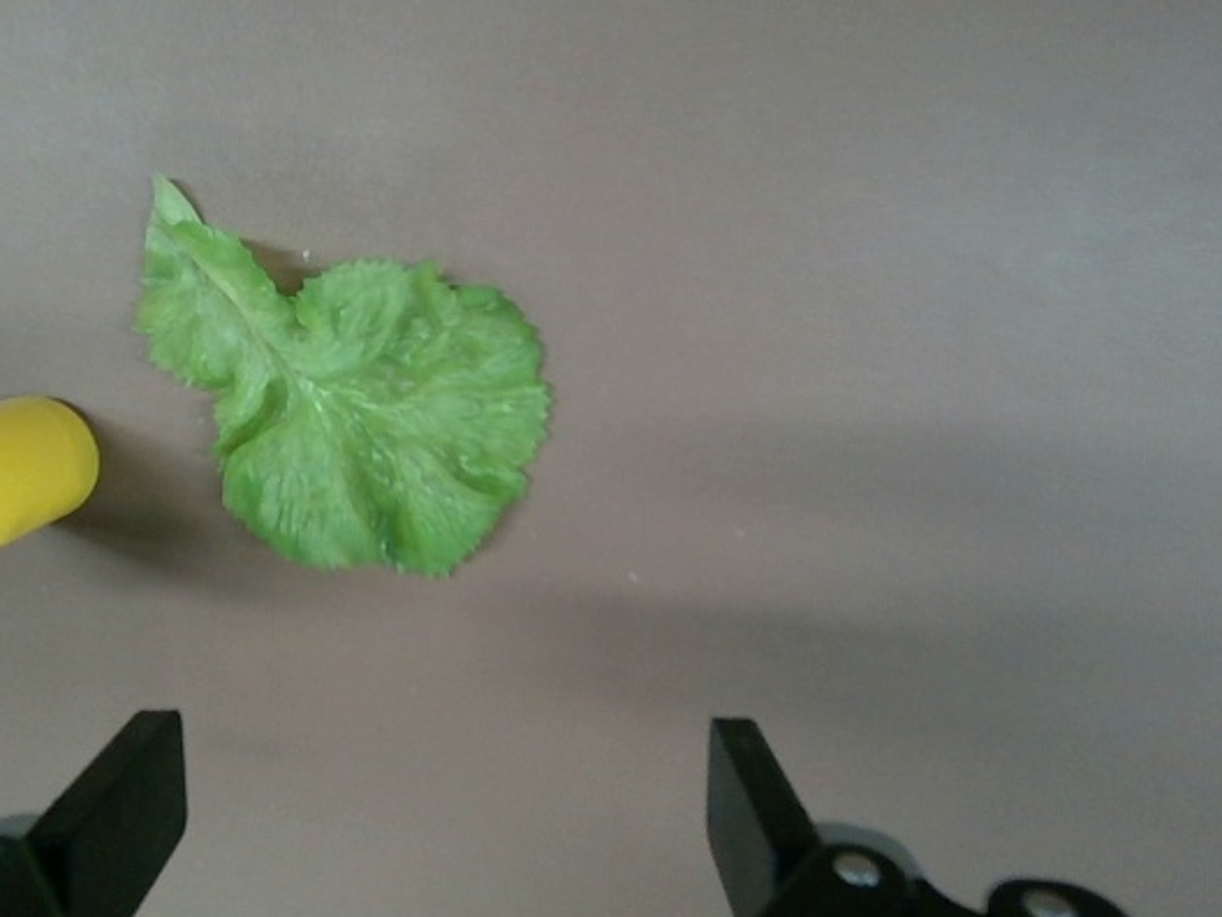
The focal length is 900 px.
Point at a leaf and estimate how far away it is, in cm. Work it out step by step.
Location: (380, 394)
Endpoints: (150, 344), (525, 463)
Apparent span = √((525 − 150)² + (463 − 344)²) = 393 px
Actual span ≈ 14.2 cm
Depth = focal length × actual span / apparent span = 900 × 14.2 / 393 = 32.5 cm
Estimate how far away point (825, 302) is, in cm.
32.0
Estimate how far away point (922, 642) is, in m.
0.338
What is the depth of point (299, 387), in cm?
31.5
